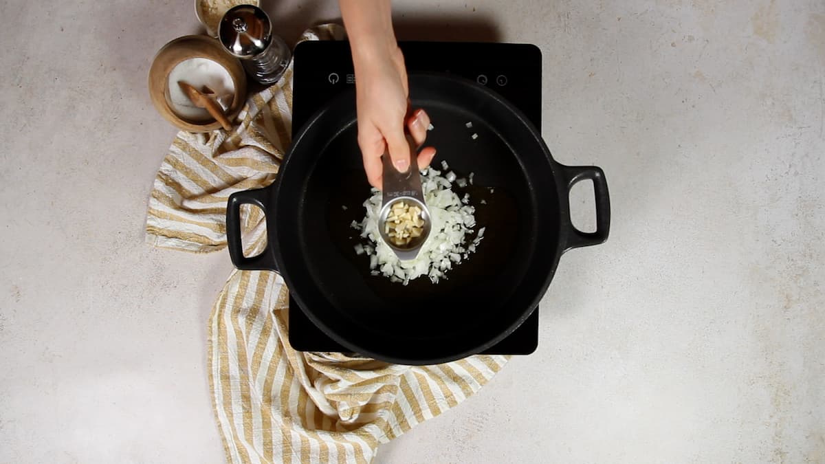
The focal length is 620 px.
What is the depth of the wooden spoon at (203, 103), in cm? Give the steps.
Edges: (178, 81), (232, 126)
Real span across the view ≈ 10.6 cm
Span in the image = sqrt((232 - 178)^2 + (126 - 81)^2) = 70 px
Depth = focal length * real span / span in the image = 620 * 10.6 / 70 = 93.9 cm
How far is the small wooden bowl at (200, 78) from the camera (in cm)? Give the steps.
Edges: (147, 83), (247, 83)
Real span across the view ≈ 15.0 cm
Span in the image = 247 - 147 = 100 px
Depth = focal length * real span / span in the image = 620 * 15.0 / 100 = 93.0 cm
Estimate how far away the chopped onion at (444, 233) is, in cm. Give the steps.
Edges: (352, 227), (484, 228)
Real span across the view ≈ 18.3 cm
Span in the image = sqrt((484 - 352)^2 + (228 - 227)^2) = 132 px
Depth = focal length * real span / span in the image = 620 * 18.3 / 132 = 86.0 cm
